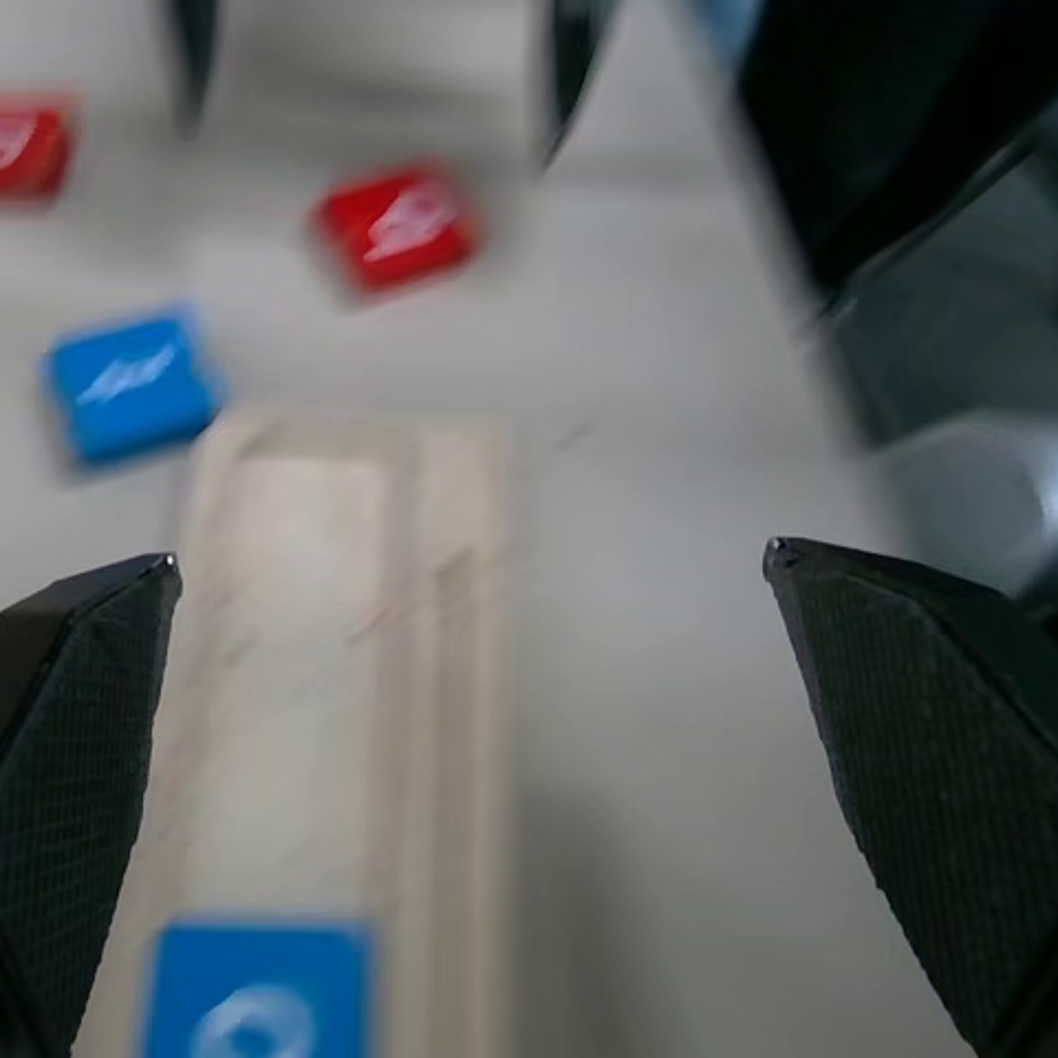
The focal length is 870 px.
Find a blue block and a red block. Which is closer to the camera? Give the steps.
Blue block: pixel (131, 386), depth: about 17.1 cm
Red block: pixel (402, 225), depth: about 20.4 cm
Depths: 17.1 < 20.4
Closer to the camera: blue block
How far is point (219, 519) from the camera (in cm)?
16.4
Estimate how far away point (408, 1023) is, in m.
0.121
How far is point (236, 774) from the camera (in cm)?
13.9
